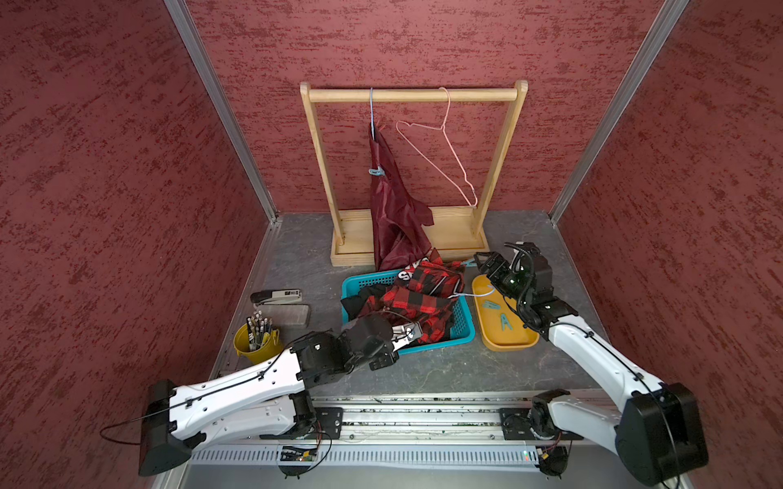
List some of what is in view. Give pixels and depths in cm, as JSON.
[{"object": "maroon satin shirt", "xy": [399, 239], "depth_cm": 95.7}]
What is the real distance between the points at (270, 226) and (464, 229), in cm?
81.6
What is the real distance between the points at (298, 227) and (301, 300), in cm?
34.0
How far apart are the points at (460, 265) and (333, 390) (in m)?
0.509
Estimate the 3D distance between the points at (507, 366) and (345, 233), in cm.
72.2
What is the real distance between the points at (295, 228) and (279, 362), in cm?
77.5
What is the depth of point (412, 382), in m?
0.822
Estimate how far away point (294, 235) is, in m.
1.163
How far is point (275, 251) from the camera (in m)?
1.113
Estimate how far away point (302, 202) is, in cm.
122.4
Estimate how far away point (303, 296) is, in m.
0.988
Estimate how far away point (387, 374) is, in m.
0.837
